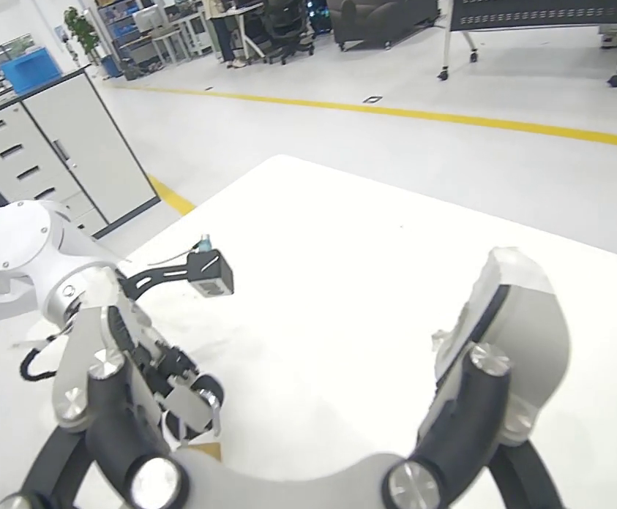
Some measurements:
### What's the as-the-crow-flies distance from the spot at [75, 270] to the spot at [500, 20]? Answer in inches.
The distance is about 118.5 inches.

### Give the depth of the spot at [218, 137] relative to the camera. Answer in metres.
I'd say 3.324 metres.

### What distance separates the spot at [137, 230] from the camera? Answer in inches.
Somewhere near 93.4 inches.

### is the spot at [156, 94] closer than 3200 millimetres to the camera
No.

